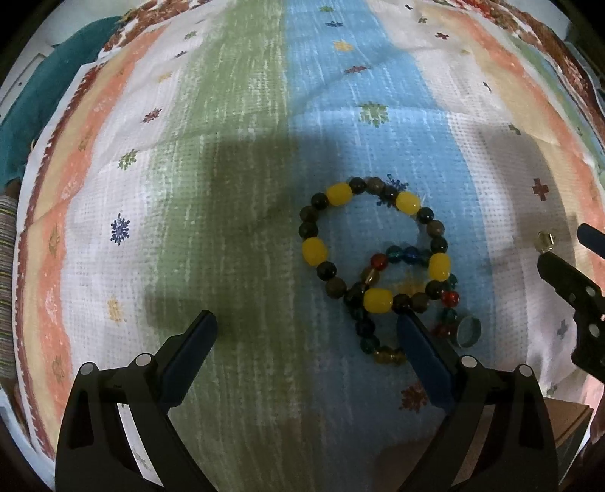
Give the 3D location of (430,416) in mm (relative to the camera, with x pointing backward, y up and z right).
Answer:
(-94, -95, 71)

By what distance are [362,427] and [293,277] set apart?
0.091 meters

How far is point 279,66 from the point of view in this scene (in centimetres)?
15.3

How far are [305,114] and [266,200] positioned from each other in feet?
0.223

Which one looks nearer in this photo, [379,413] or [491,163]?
[379,413]

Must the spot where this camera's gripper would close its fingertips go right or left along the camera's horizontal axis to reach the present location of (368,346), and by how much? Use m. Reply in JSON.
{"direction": "right", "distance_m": 0.031}

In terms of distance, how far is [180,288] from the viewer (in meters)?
0.116

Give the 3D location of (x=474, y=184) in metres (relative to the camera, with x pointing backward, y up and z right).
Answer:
(-0.118, 0.042, 0.109)

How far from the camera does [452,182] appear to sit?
0.120 metres

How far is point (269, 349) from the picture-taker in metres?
0.107

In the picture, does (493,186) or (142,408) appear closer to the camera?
(142,408)

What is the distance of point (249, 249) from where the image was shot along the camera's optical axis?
0.120 m

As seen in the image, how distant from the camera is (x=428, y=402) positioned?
9.6cm

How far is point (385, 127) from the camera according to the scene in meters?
0.131

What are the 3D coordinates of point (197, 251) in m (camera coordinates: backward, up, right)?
(-0.121, -0.001, -0.062)

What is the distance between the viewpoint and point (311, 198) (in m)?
0.125

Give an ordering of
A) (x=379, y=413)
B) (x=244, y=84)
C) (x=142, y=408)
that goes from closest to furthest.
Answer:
(x=142, y=408), (x=379, y=413), (x=244, y=84)

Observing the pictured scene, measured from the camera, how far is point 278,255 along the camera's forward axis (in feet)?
0.390

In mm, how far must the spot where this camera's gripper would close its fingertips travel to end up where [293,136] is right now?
107

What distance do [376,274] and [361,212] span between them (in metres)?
0.034

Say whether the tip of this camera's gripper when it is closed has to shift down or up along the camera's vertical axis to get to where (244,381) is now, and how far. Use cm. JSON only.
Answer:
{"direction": "down", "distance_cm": 3.3}

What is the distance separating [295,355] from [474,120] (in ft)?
0.687

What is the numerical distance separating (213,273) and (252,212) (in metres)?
0.040

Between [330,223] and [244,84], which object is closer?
[330,223]

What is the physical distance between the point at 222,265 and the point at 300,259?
42 mm

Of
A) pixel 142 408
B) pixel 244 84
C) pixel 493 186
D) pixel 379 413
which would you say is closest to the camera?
pixel 142 408

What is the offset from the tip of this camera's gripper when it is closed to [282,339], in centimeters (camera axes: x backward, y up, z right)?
(2.2, -0.9, -1.2)
